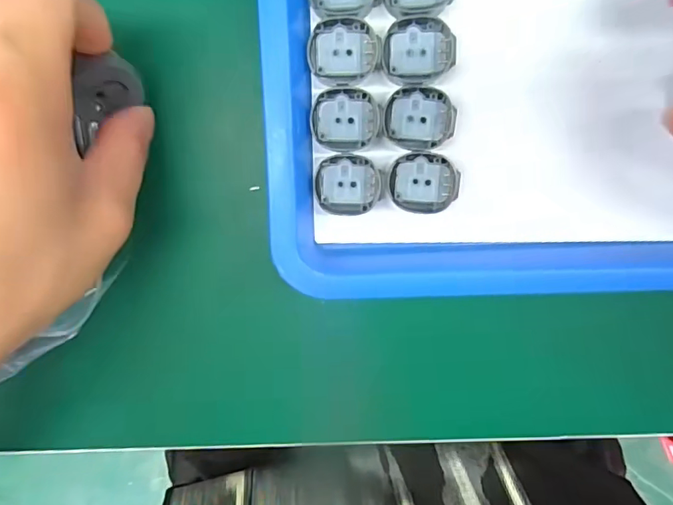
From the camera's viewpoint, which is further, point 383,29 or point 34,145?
point 383,29

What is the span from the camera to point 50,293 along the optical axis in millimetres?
157

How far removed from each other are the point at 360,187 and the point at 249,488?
16.7cm

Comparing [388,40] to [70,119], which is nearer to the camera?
[70,119]

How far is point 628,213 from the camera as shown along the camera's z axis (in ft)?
0.718

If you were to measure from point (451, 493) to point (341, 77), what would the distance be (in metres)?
0.212

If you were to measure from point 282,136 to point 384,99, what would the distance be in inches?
1.76

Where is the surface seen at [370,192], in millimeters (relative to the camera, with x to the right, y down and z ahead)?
(14, -26, 209)

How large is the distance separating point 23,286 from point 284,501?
0.574 feet

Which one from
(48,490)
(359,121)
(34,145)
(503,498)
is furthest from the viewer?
(48,490)

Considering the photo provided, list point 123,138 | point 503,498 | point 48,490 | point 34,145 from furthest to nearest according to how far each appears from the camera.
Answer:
point 48,490 → point 503,498 → point 123,138 → point 34,145

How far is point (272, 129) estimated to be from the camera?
190 millimetres

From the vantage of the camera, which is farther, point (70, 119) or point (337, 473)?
point (337, 473)

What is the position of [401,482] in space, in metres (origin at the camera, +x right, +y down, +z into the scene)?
(0.035, 0.122, 0.275)

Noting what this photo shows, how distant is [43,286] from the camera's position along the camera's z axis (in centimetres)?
15.3

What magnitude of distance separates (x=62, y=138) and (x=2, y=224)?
3.0 cm

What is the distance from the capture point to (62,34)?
144mm

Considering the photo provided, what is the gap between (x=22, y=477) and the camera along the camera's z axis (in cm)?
106.9

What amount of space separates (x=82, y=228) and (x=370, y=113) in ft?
0.377

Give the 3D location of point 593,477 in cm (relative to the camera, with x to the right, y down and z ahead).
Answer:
(14.9, 13.0, 29.8)

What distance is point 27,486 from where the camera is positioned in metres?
1.073

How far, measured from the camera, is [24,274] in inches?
5.82

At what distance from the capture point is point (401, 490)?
27.1cm
